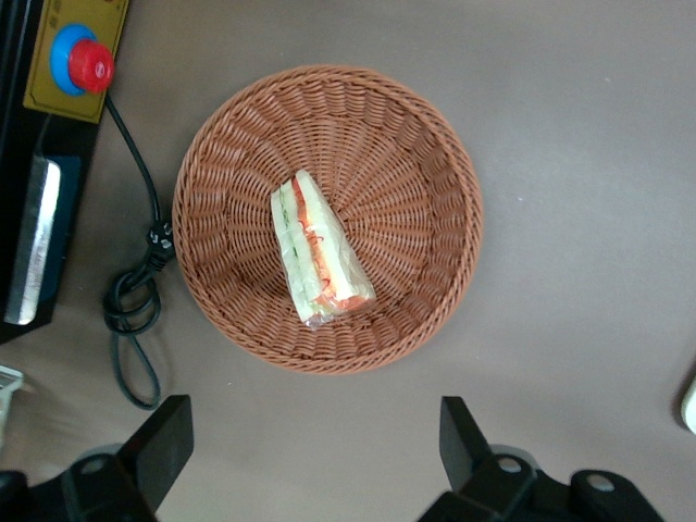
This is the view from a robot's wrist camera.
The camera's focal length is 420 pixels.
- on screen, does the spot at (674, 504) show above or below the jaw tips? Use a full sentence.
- In the shot, the spot at (674, 504) is below the jaw tips.
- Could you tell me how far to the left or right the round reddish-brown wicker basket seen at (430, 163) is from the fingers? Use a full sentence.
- The horizontal offset in the image from the tool tip to the round reddish-brown wicker basket is 9.1cm to the right.
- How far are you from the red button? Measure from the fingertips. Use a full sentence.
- The Euclidean distance from the gripper fingertips to the red button is 35.7cm.
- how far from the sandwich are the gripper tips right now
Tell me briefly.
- Distance from the fingertips to the sandwich: 20.5cm.
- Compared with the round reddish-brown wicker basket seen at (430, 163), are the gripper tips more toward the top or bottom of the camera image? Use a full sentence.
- The gripper tips are nearer the bottom of the camera image than the round reddish-brown wicker basket seen at (430, 163).
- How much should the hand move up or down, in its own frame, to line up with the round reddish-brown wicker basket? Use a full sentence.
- The TCP, moving up or down in the tool frame to center on the round reddish-brown wicker basket, needs to go 11.0cm up.
